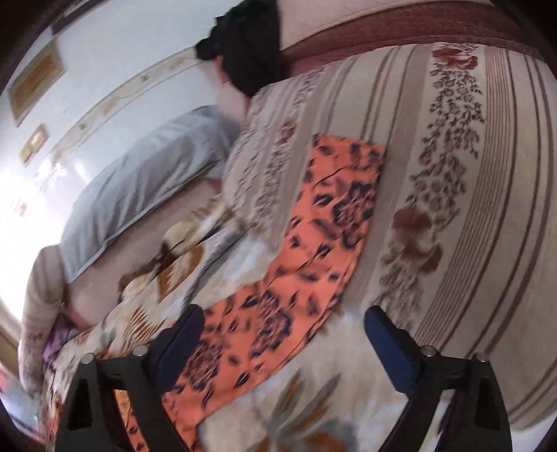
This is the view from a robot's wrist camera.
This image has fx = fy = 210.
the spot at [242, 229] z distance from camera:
0.410 meters.
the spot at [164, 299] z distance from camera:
0.368 meters.
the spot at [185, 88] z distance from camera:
0.590 meters.
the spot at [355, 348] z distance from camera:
0.203 meters.
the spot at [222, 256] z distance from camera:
0.380 meters.
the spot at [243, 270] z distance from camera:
0.339 meters.
